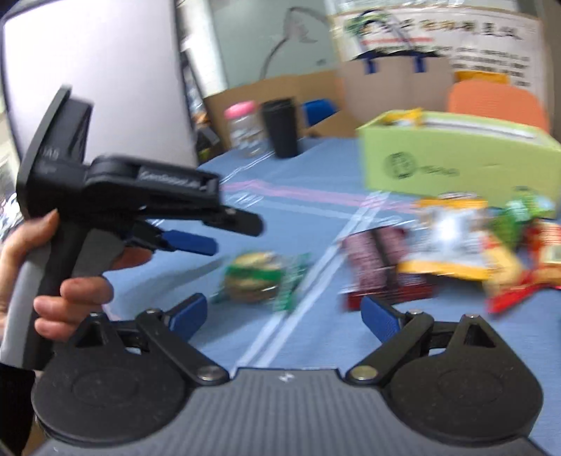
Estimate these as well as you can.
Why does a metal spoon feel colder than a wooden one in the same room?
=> Metal conducts heat away from your hand faster than wood does, so it feels colder even at the same temperature.
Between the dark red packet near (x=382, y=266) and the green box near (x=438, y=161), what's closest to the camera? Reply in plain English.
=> The dark red packet is closer to the camera.
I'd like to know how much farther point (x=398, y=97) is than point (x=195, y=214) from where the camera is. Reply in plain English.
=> 60.2 centimetres, approximately.
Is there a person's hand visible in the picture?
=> Yes, a hand is holding a black device on the left side.
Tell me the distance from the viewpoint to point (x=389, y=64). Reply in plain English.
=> Looks like 71.4 centimetres.
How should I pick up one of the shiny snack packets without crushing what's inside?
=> Grip it gently by its sealed edge and lift it slowly, without squeezing the middle.
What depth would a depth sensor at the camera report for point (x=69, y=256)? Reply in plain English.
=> The camera is 12.1 centimetres from point (x=69, y=256).
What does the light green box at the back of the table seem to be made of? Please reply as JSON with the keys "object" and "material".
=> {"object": "light green box", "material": "cardboard"}
